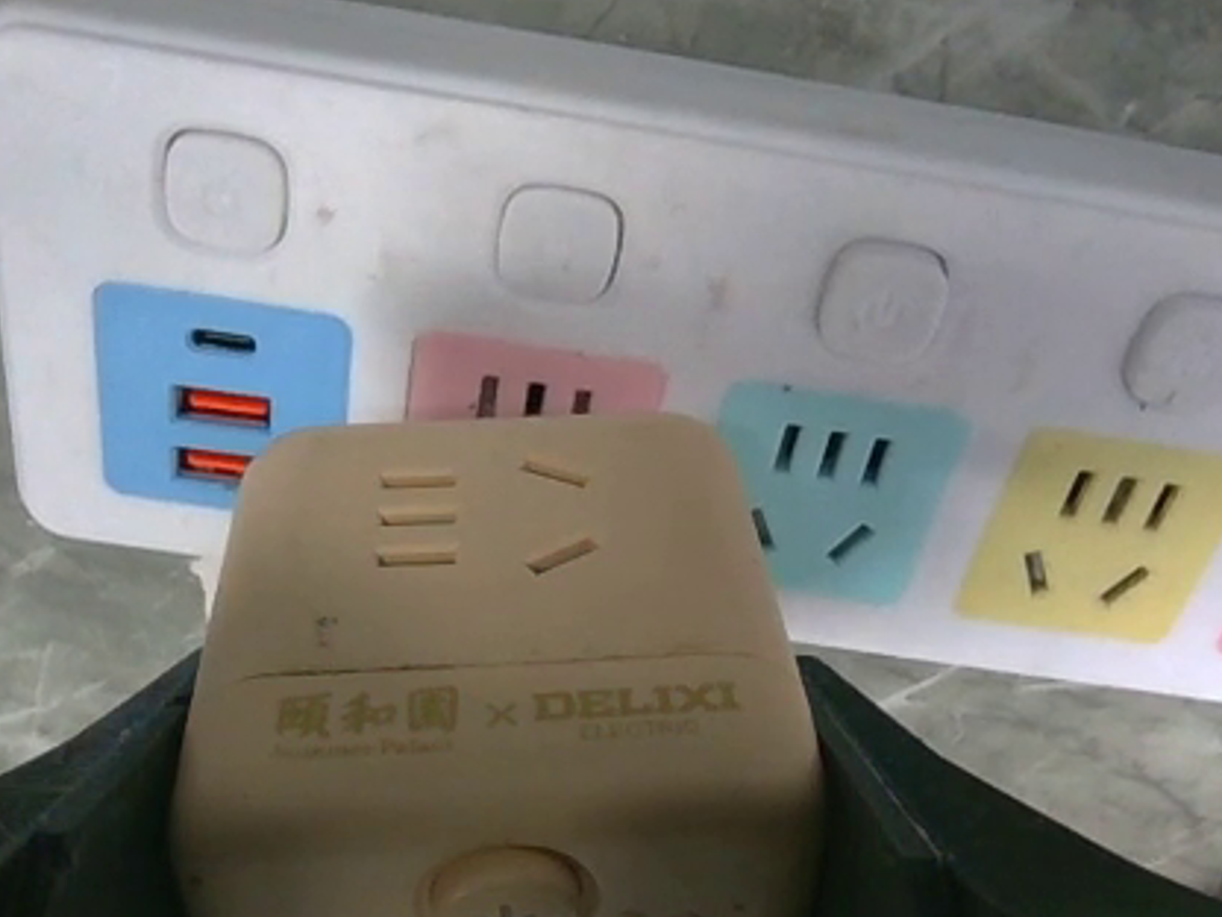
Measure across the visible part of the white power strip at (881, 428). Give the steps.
True span ≈ 7.8 cm
Opposite edges: (851, 643), (928, 108)
Span in the image = √((928 − 851)² + (643 − 108)²) = 541 px
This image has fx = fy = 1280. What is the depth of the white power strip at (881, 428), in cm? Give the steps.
Distance = focal length × true span ÷ span in the image = 1280 × 7.8 ÷ 541 = 18.5 cm
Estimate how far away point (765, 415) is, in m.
0.173
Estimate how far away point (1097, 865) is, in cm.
8.1
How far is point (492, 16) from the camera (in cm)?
17.3
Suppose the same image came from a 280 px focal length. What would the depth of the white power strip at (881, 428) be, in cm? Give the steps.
Distance = focal length × true span ÷ span in the image = 280 × 7.8 ÷ 541 = 4.0 cm
